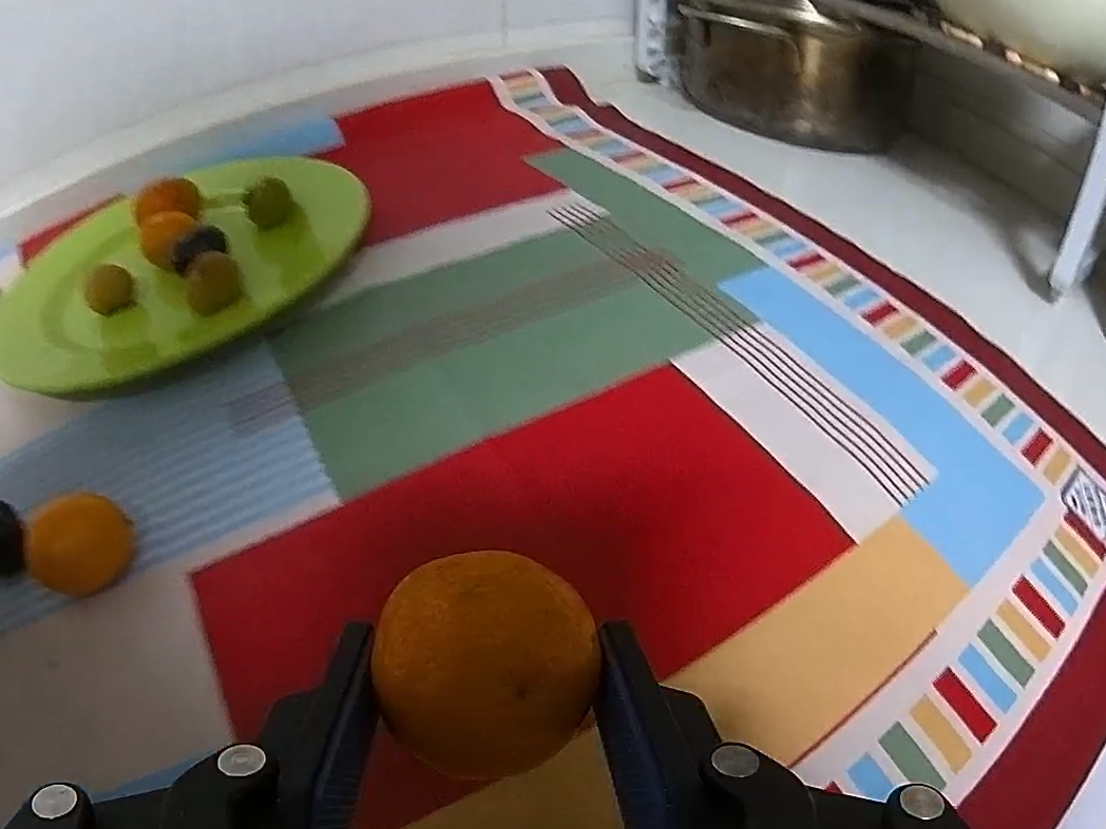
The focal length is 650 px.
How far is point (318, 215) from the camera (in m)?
0.313
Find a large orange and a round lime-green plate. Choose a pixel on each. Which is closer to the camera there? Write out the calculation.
Large orange: pixel (485, 658), depth ≈ 9.3 cm
Round lime-green plate: pixel (45, 344), depth ≈ 26.4 cm
Depths: 9.3 < 26.4
Closer to the camera: large orange
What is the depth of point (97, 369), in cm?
23.8
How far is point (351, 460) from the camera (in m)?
0.215
